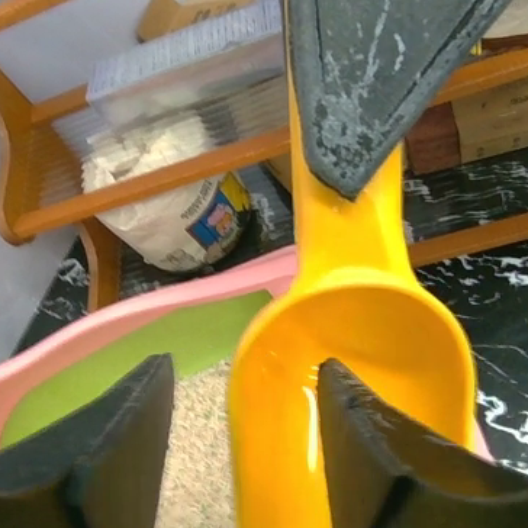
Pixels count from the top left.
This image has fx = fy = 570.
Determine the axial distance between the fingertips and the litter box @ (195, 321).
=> Approx. 19.7 centimeters
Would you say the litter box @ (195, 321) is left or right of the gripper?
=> Left
